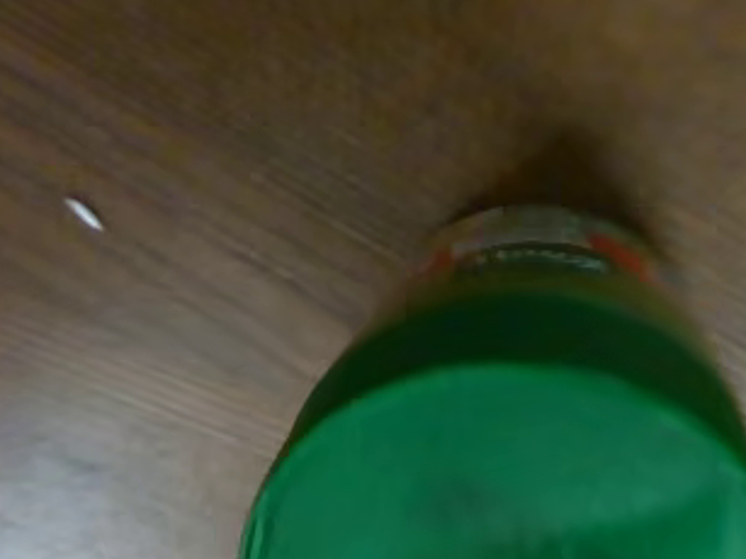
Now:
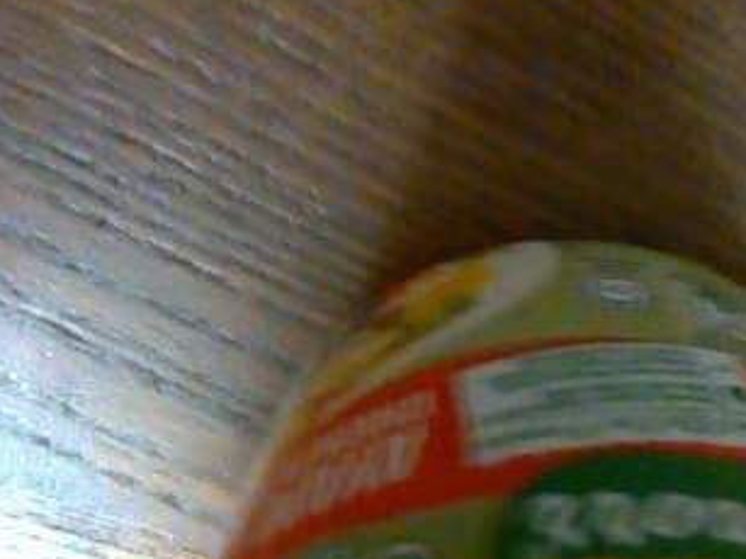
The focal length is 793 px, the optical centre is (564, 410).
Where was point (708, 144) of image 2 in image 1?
[641, 188]
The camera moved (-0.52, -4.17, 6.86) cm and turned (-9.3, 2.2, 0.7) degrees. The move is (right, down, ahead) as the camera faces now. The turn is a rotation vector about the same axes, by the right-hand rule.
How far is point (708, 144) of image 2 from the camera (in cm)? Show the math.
Match in image 1: (641, 188)
Lens distortion: small
Without the rotation = (641, 188) rotated by (9.3, -2.2, -0.7) degrees = (610, 41)
Parallax in y = 41 - 144 = -103 px
Pixels from centre = 41 - 410 = -369 px
Depth = (focal length * move down - pixels from centre * move ahead) / parallax = (793 * (-4.17) - (-369) * 6.86) / (-103) = (-3306.81 - (-2531.34)) / (-103) = -775.47 / (-103) = 7.5 cm
